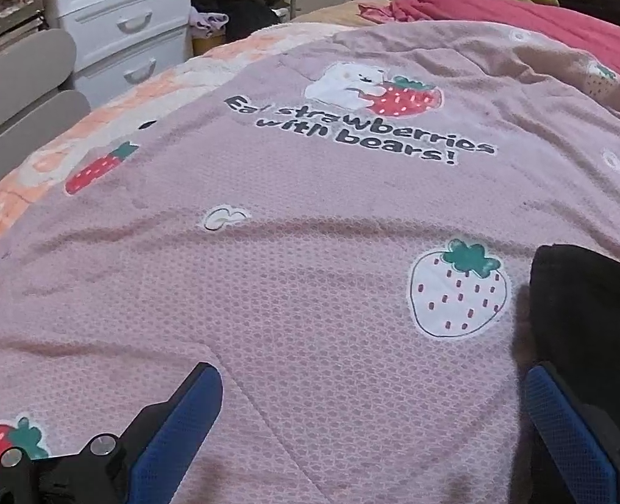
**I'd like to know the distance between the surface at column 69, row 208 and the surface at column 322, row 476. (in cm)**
They're about 26.1 cm apart.

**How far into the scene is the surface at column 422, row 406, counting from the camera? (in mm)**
The depth is 154 mm.

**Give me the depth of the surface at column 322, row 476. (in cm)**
It's about 13.6 cm away.

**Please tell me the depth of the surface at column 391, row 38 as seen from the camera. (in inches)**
18.9 in, roughly.

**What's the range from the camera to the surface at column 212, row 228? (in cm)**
23.3 cm from the camera.

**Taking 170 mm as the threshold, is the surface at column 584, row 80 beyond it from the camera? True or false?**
True

